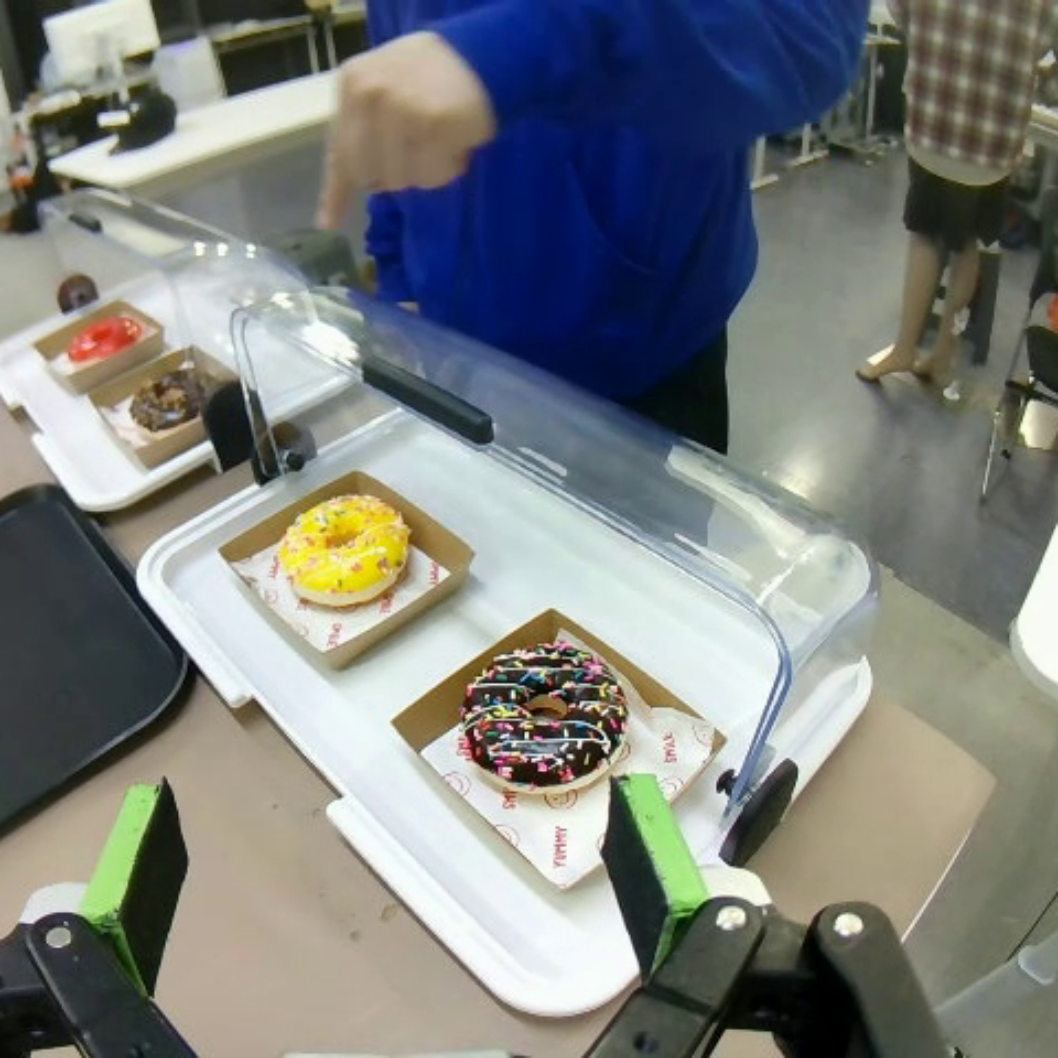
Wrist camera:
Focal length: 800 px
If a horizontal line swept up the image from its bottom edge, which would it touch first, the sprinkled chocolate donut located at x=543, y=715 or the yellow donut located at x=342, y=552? the sprinkled chocolate donut
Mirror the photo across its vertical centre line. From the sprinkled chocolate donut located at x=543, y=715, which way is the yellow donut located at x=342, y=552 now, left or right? right
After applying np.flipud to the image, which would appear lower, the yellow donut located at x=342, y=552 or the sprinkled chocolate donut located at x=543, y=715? the yellow donut
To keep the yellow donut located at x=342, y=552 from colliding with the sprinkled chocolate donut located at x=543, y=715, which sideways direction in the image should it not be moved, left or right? right
